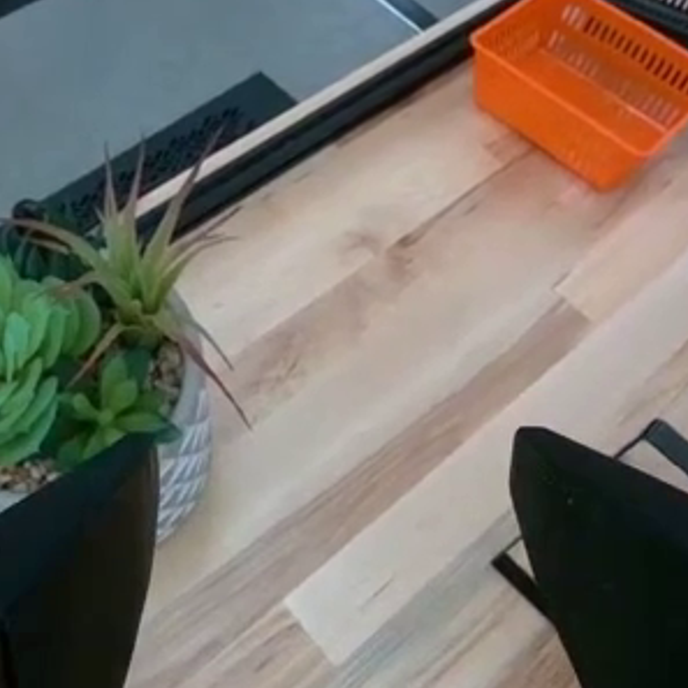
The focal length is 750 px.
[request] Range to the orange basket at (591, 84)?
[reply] ~58.3 cm.
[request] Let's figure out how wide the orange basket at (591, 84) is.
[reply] ~15.4 cm.
